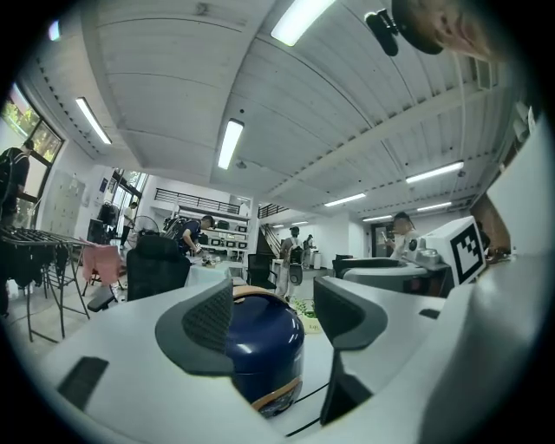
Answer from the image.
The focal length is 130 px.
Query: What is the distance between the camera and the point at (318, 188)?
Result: 347 centimeters
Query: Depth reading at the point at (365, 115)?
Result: 126 centimeters
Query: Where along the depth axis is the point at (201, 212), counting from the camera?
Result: 292 centimeters
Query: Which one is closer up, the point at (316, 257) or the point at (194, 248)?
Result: the point at (194, 248)
